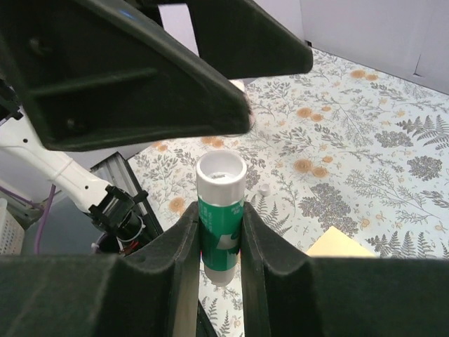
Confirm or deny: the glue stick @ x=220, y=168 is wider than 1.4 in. Nope.
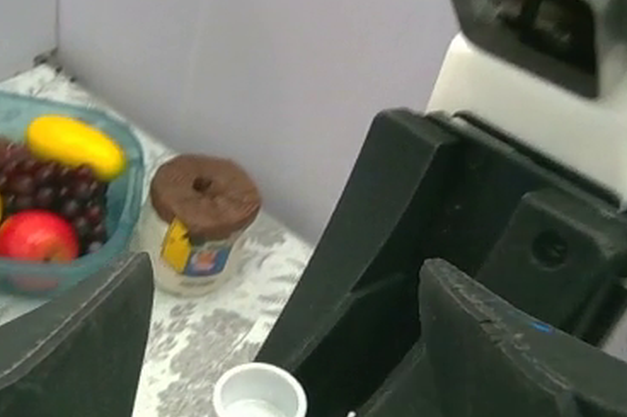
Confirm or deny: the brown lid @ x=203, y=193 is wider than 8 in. Nope.
